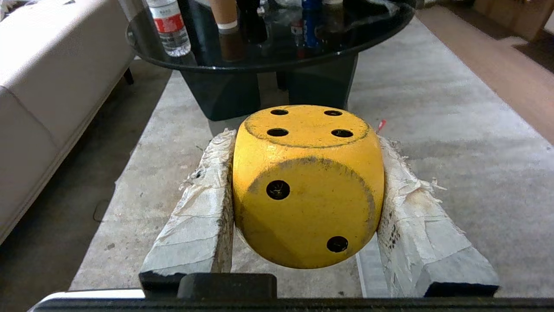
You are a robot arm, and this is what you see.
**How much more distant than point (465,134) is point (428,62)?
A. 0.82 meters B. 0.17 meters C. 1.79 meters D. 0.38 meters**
D. 0.38 meters

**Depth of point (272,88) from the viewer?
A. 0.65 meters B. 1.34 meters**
B. 1.34 meters

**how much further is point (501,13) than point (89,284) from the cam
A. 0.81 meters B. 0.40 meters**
A. 0.81 meters

